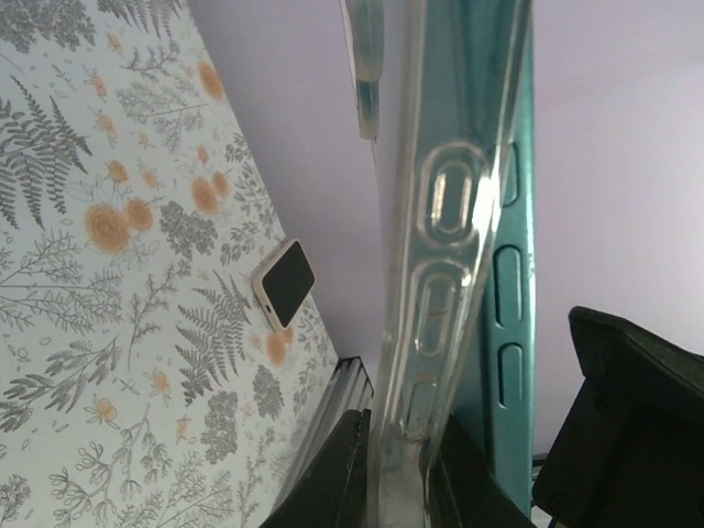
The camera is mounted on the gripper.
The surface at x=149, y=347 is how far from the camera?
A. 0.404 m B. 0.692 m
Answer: A
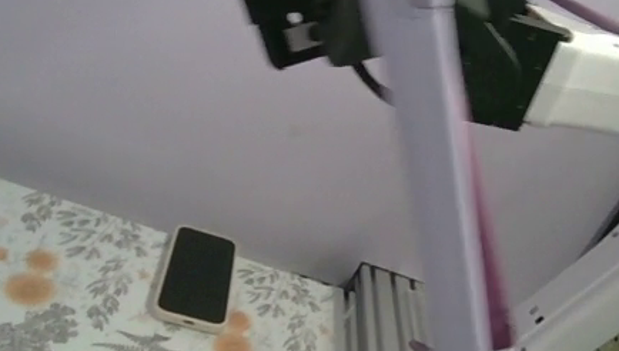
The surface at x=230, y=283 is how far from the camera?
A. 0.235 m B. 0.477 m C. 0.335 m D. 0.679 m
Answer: D
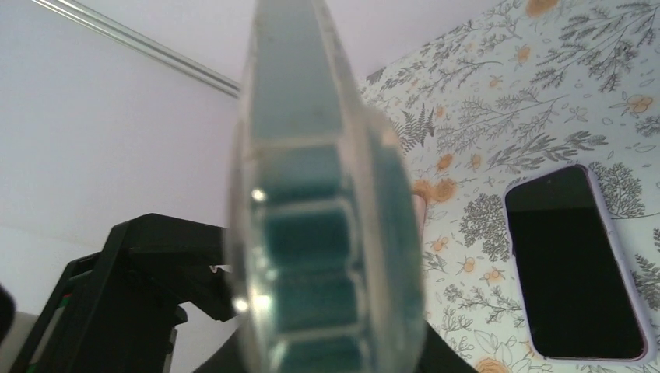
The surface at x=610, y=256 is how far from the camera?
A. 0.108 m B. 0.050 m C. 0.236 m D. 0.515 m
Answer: C
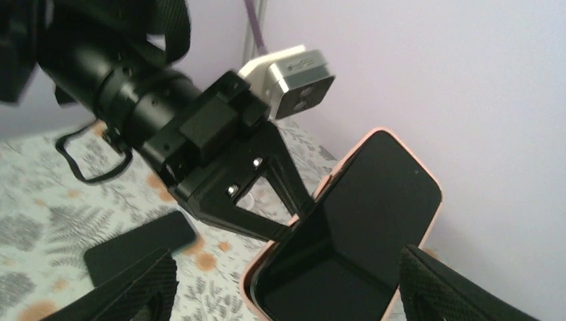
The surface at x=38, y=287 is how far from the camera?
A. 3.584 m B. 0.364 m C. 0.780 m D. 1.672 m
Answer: B
